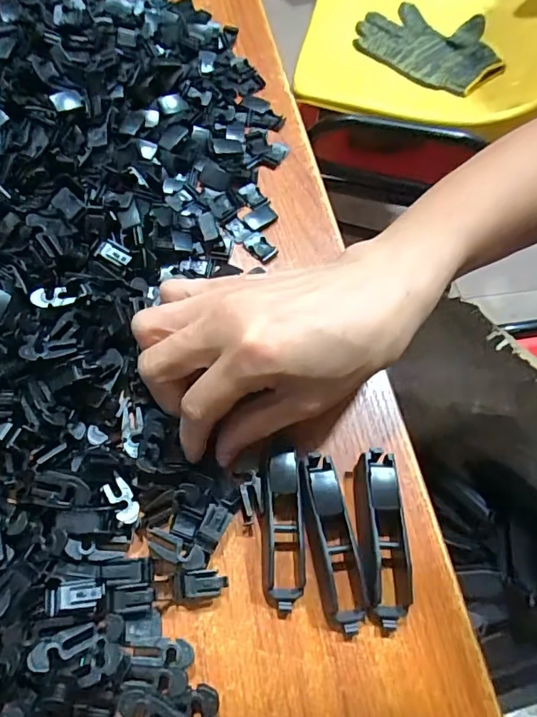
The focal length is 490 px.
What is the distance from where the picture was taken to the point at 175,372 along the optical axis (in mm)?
204

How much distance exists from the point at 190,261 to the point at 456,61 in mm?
660

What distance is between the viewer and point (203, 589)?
0.207 m

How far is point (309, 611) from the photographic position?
218mm

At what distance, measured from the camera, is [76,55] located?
30.1 cm

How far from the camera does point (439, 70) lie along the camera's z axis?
2.388ft

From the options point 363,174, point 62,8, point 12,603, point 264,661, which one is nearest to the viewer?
point 12,603

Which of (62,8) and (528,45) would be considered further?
(528,45)

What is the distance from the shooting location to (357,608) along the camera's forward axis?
219 millimetres

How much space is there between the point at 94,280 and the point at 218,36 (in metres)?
0.230

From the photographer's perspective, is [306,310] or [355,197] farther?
[355,197]

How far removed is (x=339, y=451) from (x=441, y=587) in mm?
74

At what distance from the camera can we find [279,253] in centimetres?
29.5

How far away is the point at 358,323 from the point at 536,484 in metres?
0.298

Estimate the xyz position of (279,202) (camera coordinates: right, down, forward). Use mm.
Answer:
(5, -97, 312)

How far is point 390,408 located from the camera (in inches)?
10.30

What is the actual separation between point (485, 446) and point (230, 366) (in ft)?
0.980

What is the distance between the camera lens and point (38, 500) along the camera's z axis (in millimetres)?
197

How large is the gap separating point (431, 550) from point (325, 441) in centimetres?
6.8

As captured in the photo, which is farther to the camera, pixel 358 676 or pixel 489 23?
pixel 489 23

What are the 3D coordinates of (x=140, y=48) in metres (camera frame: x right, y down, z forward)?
(-0.089, -0.210, 0.327)

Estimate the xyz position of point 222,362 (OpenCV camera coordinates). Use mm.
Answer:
(-19, 2, 190)

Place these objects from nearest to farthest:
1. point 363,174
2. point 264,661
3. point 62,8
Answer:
point 264,661 < point 62,8 < point 363,174
